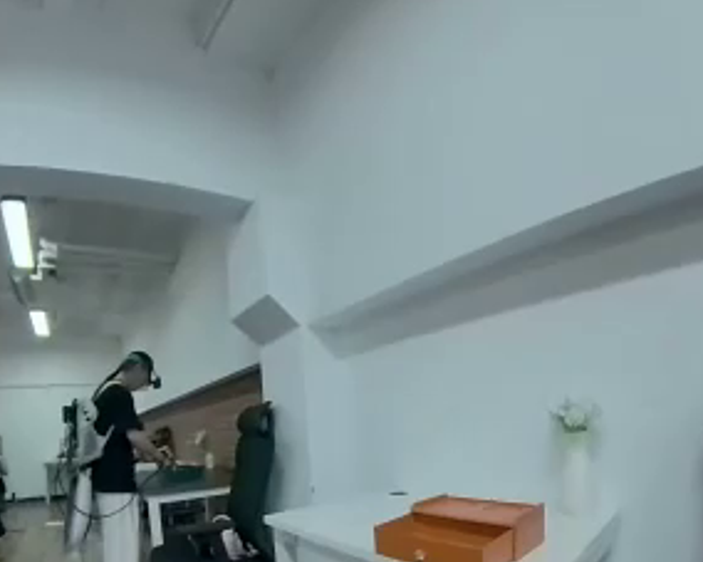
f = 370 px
- Locate an orange box and estimate the distance from the camera (metres).
- (461, 533), 0.67 m
- Is pixel (43, 432) farther from the camera than pixel (409, 295), or is it the other way around?
- pixel (43, 432)
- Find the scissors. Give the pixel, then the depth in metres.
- not in the image
- Which one is farther, camera-wise: pixel (271, 367) or pixel (50, 409)?
- pixel (50, 409)
